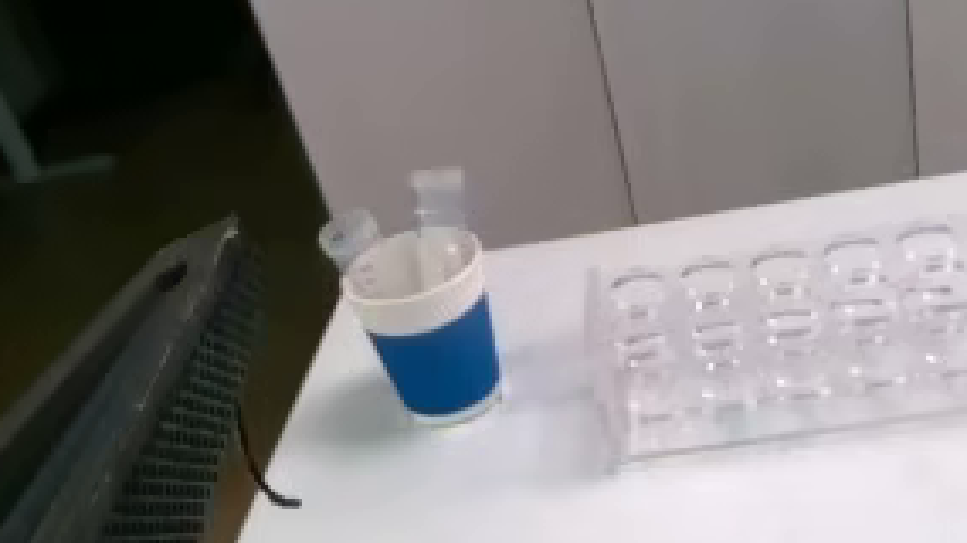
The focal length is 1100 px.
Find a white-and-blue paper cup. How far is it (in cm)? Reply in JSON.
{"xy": [432, 327], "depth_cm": 57.6}
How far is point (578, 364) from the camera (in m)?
0.641
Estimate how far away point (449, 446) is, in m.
0.602
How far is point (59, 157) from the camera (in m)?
3.437
